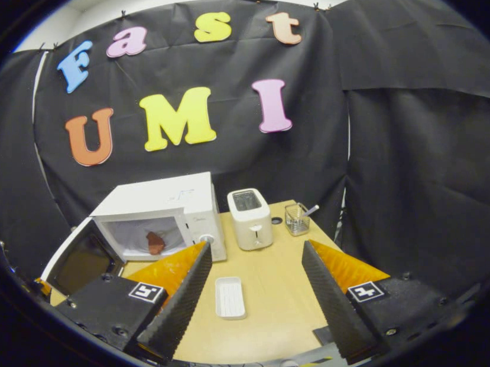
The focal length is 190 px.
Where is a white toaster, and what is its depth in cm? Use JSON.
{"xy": [249, 209], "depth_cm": 61.9}
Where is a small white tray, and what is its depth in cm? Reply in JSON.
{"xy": [231, 309], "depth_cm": 35.5}
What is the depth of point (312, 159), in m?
1.02
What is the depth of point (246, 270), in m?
0.52
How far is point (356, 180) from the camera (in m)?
1.00
